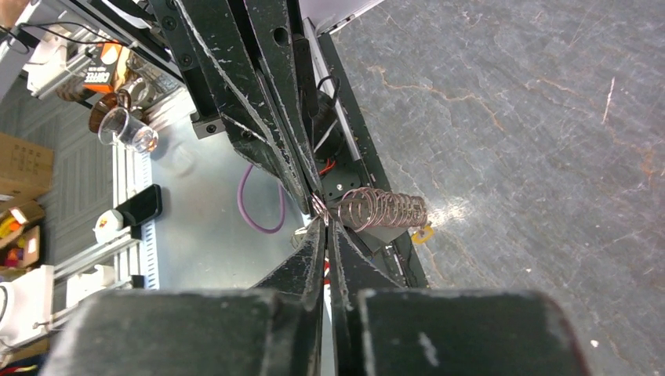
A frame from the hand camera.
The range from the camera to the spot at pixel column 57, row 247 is 2.136 m.
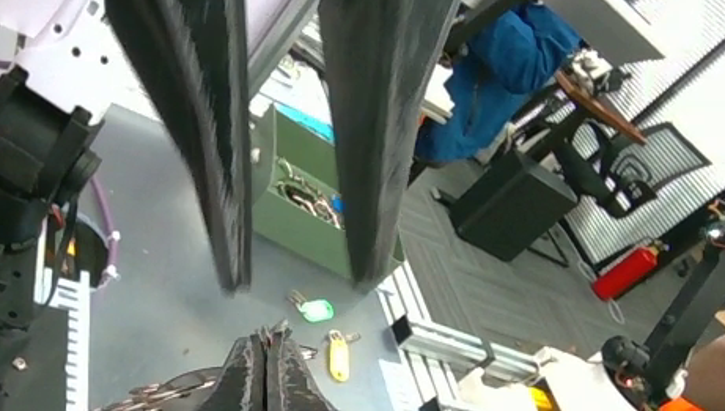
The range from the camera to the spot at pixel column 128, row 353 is 0.524 m.
